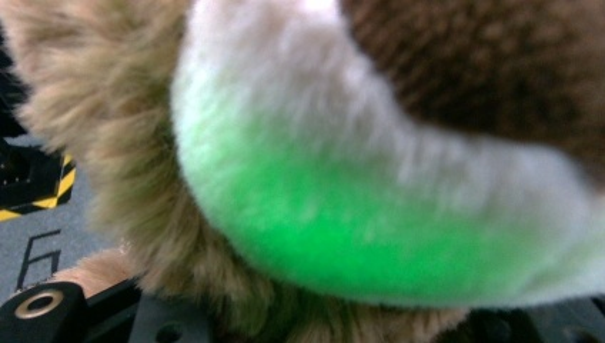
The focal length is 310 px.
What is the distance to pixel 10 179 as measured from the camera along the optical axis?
47.96 inches

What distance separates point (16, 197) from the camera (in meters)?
1.19

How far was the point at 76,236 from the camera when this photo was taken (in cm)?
110.1

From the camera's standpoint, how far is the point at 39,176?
126.9 cm

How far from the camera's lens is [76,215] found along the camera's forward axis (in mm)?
1160

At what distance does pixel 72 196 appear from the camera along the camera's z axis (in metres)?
1.22

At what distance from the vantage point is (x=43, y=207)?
117.8 cm

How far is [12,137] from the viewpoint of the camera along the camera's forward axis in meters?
1.31

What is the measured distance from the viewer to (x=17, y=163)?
4.098 feet
